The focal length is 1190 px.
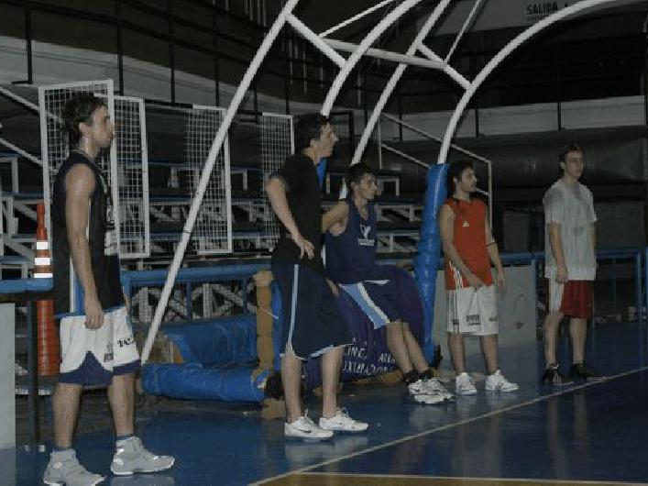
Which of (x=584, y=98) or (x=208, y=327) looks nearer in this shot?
(x=208, y=327)

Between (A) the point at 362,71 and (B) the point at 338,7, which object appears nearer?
(B) the point at 338,7

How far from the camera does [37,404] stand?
25.6 feet

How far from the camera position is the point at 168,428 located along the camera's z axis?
26.9 ft

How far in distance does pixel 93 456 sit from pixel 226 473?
115 cm

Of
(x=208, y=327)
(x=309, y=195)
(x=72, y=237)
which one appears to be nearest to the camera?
(x=72, y=237)

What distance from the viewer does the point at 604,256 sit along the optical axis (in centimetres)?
1653

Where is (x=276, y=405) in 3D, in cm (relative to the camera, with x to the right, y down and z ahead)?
(-34, 115, 844)

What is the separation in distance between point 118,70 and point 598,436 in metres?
7.95

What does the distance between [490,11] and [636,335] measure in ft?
14.4

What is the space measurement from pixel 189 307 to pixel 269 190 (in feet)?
10.0

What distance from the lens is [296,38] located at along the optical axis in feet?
55.3

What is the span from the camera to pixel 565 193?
32.3 ft

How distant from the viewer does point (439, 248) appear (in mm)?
10511

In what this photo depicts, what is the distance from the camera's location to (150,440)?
767 cm

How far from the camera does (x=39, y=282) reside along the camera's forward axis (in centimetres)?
817

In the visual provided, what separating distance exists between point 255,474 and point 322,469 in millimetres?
372

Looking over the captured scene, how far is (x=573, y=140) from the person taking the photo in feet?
62.5

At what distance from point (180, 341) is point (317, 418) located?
1.55 m

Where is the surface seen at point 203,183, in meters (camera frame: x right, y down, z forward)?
(-0.91, -0.45, 9.04)

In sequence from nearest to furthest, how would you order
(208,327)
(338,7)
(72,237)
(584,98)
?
(72,237) < (208,327) < (338,7) < (584,98)

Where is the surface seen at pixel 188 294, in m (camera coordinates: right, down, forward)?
(-1.15, 0.44, 10.14)

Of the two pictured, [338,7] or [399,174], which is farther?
[399,174]
